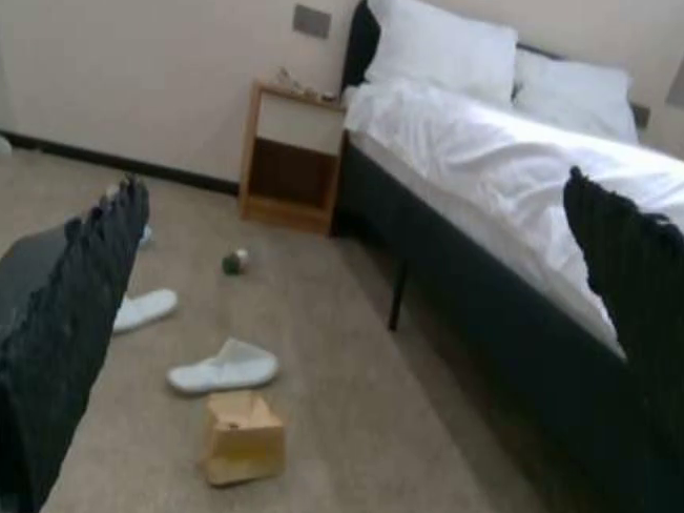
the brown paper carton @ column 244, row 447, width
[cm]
The physical width of the brown paper carton @ column 244, row 447 comes out to 13.8 centimeters.
